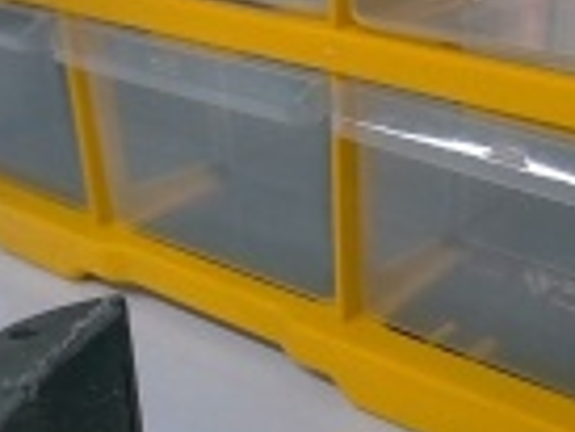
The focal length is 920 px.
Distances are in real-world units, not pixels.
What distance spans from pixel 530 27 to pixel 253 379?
0.154 meters

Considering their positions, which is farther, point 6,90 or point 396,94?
point 6,90

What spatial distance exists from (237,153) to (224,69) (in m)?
0.036

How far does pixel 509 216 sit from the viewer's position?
0.246 meters

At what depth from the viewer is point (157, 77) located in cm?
30.3

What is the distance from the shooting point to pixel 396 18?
0.245 m

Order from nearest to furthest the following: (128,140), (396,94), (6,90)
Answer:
(396,94) < (128,140) < (6,90)

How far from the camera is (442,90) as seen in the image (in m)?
0.235

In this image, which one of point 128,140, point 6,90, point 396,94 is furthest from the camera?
point 6,90

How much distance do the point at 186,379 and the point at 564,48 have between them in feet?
0.560

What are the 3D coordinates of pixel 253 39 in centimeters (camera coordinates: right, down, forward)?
(-0.8, -5.1, 27.6)

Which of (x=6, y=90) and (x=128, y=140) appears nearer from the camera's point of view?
(x=128, y=140)

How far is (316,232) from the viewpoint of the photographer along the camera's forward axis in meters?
0.301

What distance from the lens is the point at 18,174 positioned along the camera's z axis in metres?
0.411

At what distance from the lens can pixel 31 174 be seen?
0.404 metres

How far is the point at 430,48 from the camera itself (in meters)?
0.237

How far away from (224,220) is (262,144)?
0.039m

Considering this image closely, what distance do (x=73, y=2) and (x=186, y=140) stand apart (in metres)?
0.058

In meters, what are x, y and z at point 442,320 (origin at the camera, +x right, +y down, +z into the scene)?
(0.048, 0.032, 0.276)

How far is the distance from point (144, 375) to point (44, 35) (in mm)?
122

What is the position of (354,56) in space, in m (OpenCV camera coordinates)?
(0.019, -0.043, 0.253)

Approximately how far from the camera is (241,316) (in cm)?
32.4
